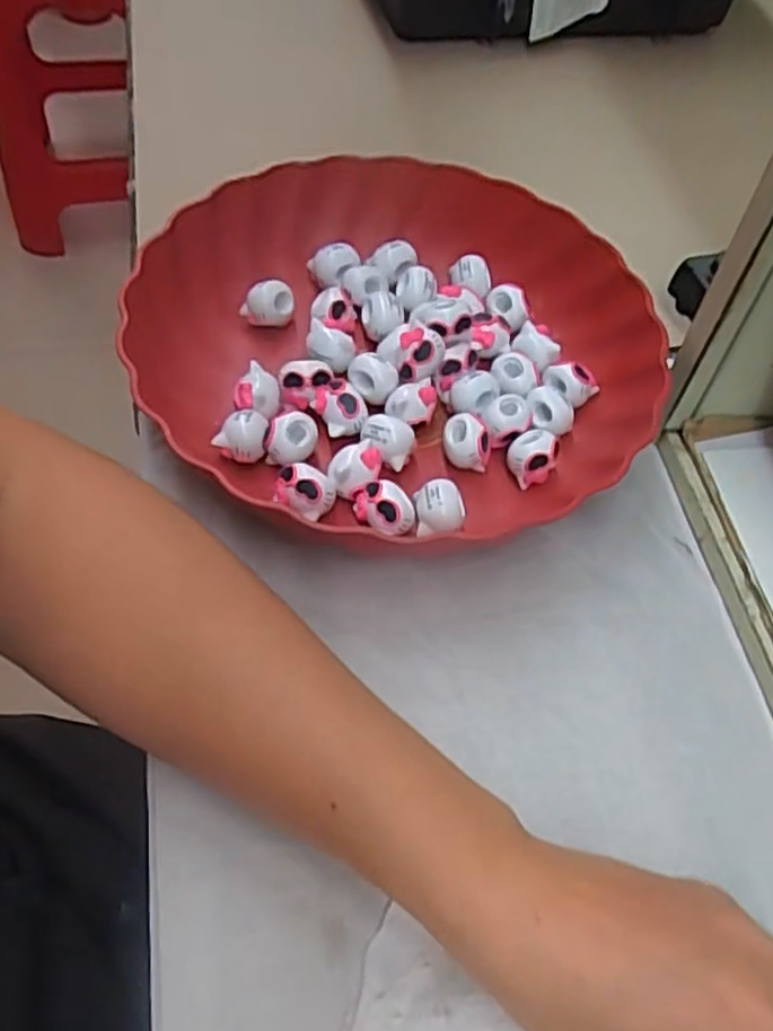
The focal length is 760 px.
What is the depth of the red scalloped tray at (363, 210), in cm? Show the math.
Edge pixels: (119, 348), (669, 348)
True size ≈ 26.7 cm
Apparent size = 669 - 119 = 550 px
Distance = focal length × true size / apparent size = 760 × 26.7 / 550 = 36.9 cm
